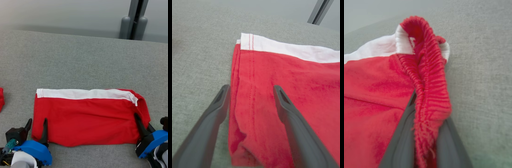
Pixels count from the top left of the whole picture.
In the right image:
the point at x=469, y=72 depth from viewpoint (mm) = 101
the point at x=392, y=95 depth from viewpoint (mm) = 112
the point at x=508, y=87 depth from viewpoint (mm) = 81
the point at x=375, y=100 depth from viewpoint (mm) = 112
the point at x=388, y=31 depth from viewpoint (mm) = 247
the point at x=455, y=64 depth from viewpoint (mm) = 112
